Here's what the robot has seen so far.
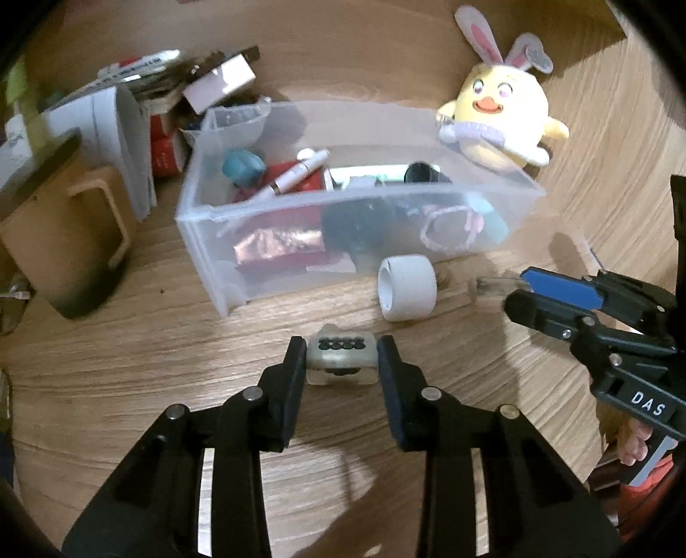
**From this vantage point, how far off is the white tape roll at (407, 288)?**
13.8cm, roughly.

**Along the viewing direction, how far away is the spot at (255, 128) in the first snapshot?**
It's about 20.6cm away.

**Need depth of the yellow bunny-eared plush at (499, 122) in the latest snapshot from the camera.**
Looks like 26.2cm.

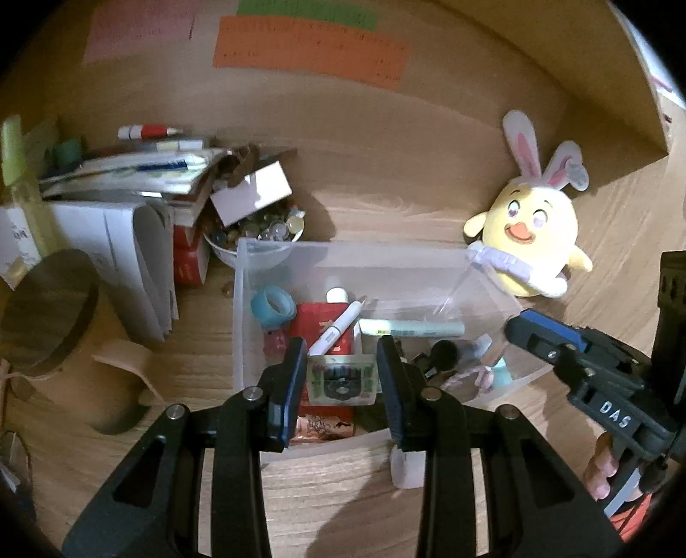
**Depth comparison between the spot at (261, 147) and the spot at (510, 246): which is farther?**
The spot at (510, 246).

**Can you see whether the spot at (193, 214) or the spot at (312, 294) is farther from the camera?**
The spot at (312, 294), I'd say.

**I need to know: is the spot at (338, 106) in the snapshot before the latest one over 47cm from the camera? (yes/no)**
No.

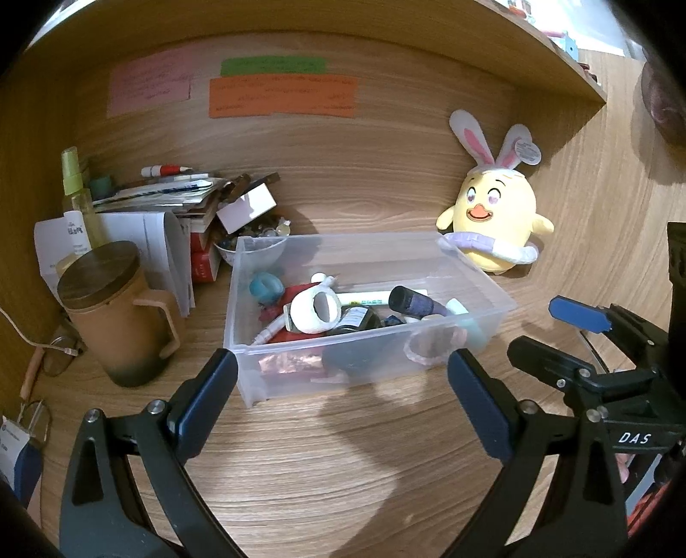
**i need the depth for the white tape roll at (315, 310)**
Its depth is about 22.3cm.

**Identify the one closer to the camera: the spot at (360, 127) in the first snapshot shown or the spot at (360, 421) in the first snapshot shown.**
It's the spot at (360, 421) in the first snapshot shown.

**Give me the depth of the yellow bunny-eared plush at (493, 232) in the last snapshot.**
About 34.5cm from the camera.

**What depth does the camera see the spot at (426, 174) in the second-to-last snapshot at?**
Its depth is about 33.4cm.

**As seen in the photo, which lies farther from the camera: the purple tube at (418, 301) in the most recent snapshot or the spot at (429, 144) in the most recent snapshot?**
The spot at (429, 144) in the most recent snapshot is deeper.

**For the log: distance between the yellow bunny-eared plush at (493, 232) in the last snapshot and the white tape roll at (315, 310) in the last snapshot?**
It's about 29.3cm.

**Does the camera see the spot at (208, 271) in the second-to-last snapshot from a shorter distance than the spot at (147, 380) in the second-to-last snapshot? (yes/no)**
No.

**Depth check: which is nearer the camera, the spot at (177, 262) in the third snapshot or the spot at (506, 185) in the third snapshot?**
I'd say the spot at (177, 262) in the third snapshot.

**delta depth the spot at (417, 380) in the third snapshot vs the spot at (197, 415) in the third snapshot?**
16.5cm more distance.

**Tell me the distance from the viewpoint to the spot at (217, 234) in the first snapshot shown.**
Roughly 10.2cm.

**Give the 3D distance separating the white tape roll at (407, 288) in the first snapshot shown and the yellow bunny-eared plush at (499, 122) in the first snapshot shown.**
roughly 30.2cm

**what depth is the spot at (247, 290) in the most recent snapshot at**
The spot at (247, 290) in the most recent snapshot sits about 27.0cm away.

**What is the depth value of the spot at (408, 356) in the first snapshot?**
It's roughly 14.9cm from the lens.

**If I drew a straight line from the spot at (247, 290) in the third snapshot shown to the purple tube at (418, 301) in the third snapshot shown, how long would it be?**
It's about 17.7cm.

